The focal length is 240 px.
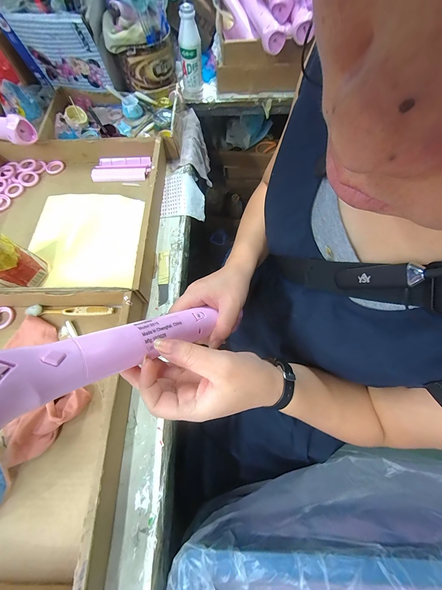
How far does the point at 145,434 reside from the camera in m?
0.331

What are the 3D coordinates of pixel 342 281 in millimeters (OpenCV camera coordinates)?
(111, -12, 218)

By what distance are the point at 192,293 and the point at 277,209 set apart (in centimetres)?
13.8

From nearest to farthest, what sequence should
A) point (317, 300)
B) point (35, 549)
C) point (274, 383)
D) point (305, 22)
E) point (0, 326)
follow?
point (274, 383)
point (317, 300)
point (35, 549)
point (0, 326)
point (305, 22)

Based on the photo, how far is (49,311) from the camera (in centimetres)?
39.5

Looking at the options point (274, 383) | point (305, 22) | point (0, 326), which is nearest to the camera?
point (274, 383)

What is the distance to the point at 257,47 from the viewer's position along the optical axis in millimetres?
549

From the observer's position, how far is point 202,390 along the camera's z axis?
0.646 ft

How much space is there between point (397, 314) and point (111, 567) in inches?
16.06

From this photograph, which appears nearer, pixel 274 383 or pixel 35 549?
pixel 274 383

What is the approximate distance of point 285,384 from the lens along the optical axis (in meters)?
0.221

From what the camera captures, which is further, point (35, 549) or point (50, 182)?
point (50, 182)

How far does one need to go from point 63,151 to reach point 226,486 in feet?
2.447

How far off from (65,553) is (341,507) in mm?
371

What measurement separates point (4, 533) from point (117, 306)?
0.302m

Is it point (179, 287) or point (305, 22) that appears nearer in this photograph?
point (179, 287)

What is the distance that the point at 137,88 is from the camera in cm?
57.6

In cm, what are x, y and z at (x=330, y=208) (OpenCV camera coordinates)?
(10.5, -8.3, 22.7)

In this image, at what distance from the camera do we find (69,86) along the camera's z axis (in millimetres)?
561

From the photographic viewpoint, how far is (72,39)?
1.566 ft

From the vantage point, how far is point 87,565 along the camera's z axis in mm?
240

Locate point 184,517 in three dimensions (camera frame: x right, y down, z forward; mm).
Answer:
(-61, 376, 408)

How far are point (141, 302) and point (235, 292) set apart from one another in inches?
7.43
